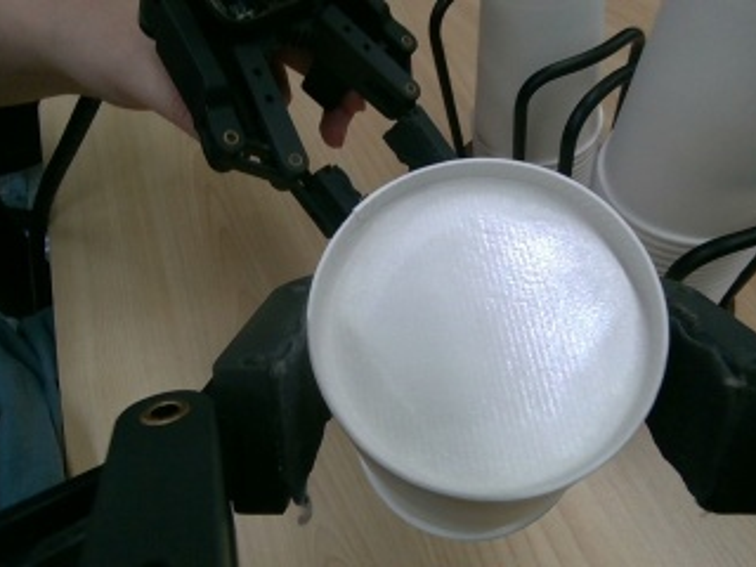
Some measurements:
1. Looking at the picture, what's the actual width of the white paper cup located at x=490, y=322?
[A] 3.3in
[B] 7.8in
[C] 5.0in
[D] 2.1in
D
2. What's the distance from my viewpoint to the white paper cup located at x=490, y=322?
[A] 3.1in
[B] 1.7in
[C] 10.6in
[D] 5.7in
A
